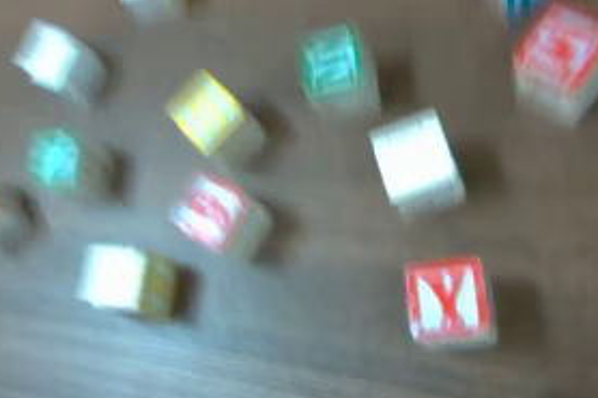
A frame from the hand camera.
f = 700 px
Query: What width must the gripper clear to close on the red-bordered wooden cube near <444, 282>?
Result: 3.2 centimeters.
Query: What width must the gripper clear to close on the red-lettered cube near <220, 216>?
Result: 4.6 centimeters.
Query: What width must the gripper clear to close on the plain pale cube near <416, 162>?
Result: 3.0 centimeters.
